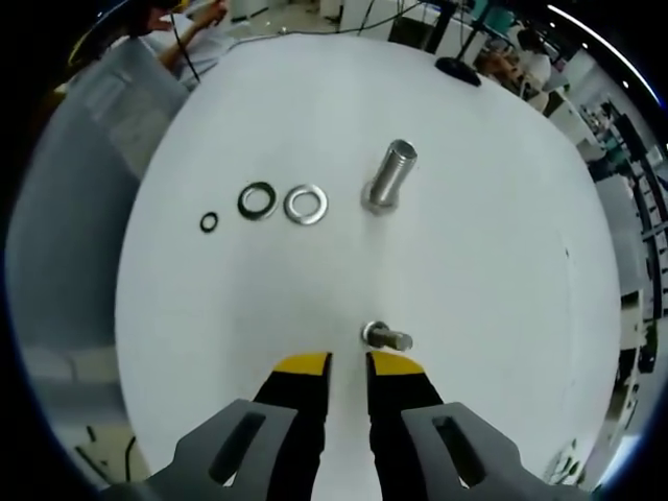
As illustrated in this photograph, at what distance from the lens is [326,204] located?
6.87 inches

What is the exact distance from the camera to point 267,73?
22.4cm

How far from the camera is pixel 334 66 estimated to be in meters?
0.241

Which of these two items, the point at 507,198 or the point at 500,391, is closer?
the point at 500,391

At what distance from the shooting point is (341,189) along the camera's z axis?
0.181 m

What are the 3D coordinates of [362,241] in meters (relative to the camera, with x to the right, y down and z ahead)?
(0.017, -0.010, 0.171)

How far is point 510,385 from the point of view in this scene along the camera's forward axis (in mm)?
150

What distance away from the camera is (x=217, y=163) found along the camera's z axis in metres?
0.176

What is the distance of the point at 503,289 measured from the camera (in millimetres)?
176

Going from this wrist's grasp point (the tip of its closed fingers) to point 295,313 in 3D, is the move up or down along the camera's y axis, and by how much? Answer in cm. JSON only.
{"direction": "up", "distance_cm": 2.1}

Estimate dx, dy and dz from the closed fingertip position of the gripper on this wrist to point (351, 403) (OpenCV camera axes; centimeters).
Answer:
(0.3, 4.7, 1.1)

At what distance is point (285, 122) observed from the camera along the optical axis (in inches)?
7.74

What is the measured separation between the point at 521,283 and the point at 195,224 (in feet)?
1.067

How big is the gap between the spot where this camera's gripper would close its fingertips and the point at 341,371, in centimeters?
2.7

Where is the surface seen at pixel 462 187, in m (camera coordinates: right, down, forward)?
(0.128, -0.071, 0.200)

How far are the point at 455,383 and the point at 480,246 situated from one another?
12.9 cm

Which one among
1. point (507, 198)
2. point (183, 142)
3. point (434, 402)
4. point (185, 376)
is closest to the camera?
point (434, 402)

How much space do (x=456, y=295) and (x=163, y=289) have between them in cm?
24.8

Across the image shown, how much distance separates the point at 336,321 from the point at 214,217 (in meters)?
0.129

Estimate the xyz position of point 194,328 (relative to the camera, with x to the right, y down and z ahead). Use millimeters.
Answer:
(-112, 56, 137)

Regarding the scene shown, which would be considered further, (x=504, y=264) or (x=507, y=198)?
(x=507, y=198)

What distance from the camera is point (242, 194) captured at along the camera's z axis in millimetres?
169

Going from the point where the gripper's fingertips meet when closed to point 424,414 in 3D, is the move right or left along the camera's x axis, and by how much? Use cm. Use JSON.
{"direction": "right", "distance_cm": 2.2}

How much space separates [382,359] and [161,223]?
0.210m

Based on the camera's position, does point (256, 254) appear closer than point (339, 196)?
Yes

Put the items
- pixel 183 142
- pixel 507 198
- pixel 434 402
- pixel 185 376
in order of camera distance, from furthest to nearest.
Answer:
pixel 507 198, pixel 183 142, pixel 185 376, pixel 434 402

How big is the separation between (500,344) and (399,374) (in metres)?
0.158
